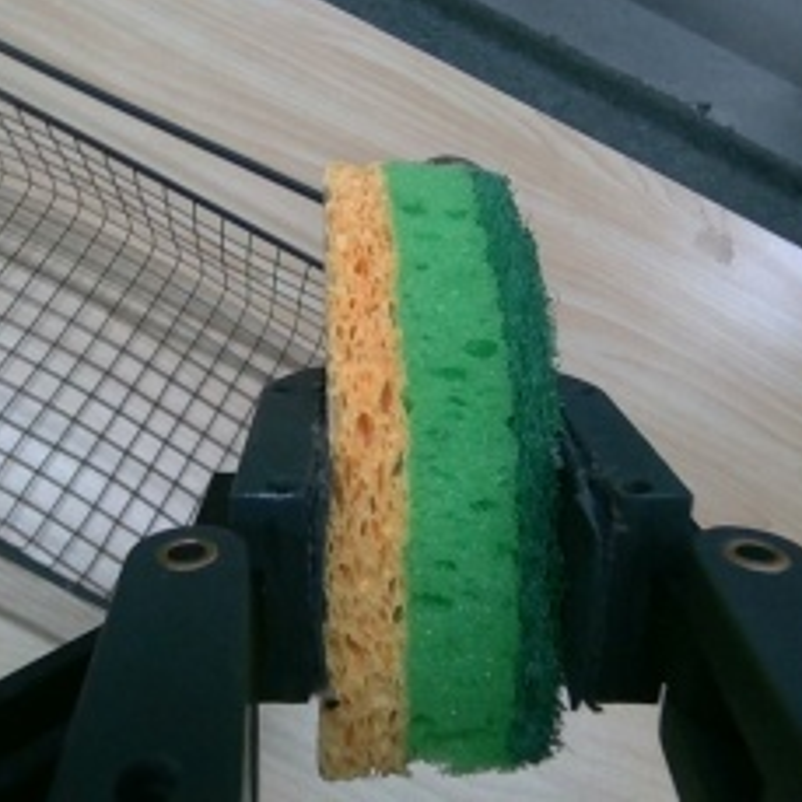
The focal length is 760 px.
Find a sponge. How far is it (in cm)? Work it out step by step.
Location: (443, 408)
Edges: (334, 469), (551, 469)
Span in the image = 551 - 334 = 217 px
Actual span ≈ 2.4 cm
Distance from the camera = focal length · actual span / span in the image = 760 · 2.4 / 217 = 8.4 cm
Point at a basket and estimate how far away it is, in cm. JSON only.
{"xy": [71, 316], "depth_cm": 33.7}
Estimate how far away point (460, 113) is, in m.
0.436
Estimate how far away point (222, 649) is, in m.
0.058
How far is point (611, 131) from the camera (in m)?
1.304
